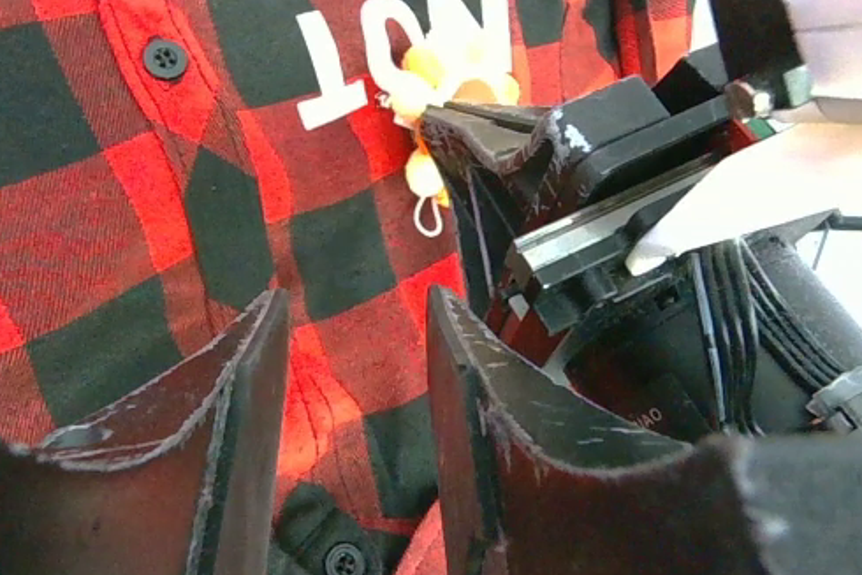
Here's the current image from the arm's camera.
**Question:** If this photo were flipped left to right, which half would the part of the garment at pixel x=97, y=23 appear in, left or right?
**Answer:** Right.

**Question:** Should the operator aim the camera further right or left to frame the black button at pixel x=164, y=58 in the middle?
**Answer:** Left.

